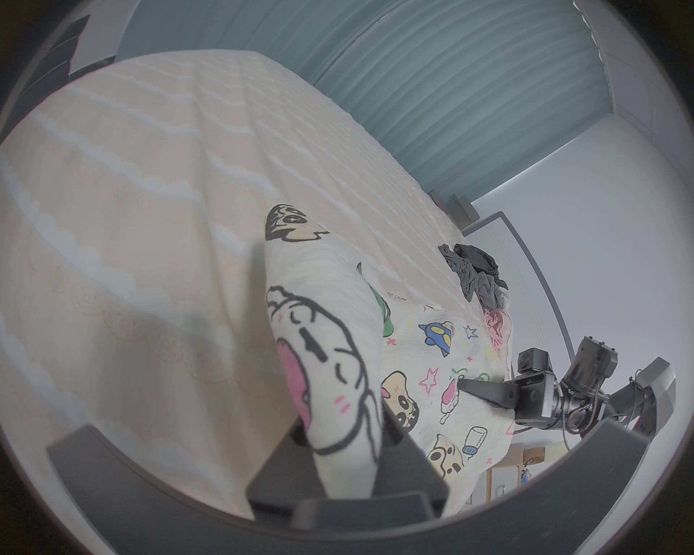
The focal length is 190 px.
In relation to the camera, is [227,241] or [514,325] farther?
[514,325]

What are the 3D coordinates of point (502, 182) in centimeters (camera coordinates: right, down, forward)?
(151.7, -92.8, 136.4)

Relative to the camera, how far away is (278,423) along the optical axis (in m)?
0.084

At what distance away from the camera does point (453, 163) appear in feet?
4.235

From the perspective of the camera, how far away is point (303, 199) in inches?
8.51

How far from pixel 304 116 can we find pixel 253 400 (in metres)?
0.536

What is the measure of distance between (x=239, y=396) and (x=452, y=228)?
1.421 metres

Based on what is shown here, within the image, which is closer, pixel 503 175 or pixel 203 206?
pixel 203 206

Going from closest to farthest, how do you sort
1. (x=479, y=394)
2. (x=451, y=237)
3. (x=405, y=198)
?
1. (x=479, y=394)
2. (x=405, y=198)
3. (x=451, y=237)

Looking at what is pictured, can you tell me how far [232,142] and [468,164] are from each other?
182.0cm

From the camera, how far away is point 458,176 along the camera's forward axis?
4.596 feet

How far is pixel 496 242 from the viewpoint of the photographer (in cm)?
127.9

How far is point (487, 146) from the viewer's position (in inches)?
43.75

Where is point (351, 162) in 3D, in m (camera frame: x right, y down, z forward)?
(0.011, -0.281, 0.411)

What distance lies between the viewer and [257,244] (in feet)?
0.476

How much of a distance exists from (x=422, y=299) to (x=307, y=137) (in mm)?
390

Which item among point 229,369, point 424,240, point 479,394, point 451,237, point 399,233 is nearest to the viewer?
point 229,369

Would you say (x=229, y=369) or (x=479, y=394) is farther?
(x=479, y=394)

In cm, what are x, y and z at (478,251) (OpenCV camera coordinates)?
(66.9, -13.4, 82.7)

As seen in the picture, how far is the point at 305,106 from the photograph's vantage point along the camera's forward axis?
415 millimetres

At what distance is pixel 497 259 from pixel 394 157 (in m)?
1.146

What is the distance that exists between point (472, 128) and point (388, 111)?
67.4 centimetres

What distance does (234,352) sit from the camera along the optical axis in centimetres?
9.1
